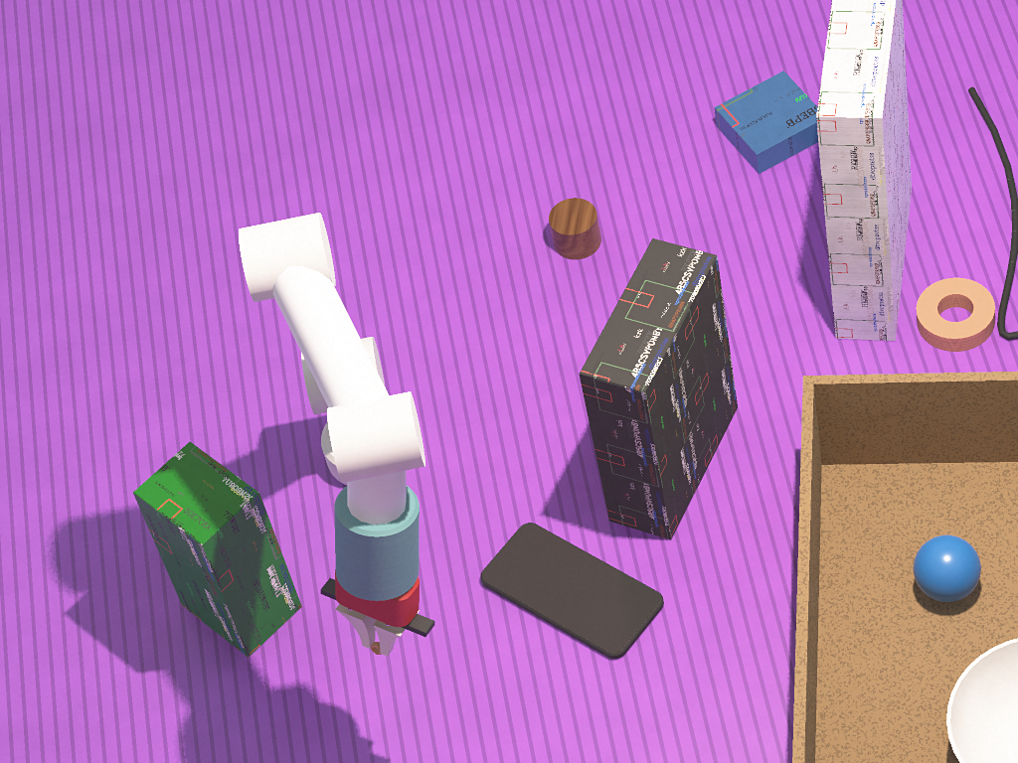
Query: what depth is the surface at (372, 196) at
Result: 2.74 meters
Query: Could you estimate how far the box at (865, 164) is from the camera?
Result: 2.36 meters
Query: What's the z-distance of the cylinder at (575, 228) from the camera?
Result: 2.63 meters
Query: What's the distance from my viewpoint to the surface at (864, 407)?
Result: 2.40 meters
